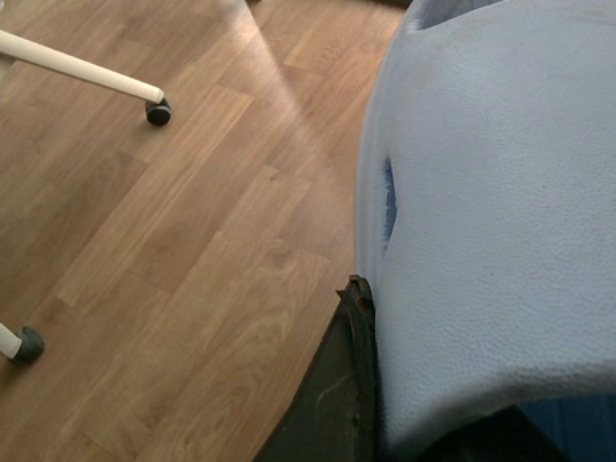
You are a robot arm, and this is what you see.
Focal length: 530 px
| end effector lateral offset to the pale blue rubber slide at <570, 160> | right by 2.2 centimetres |
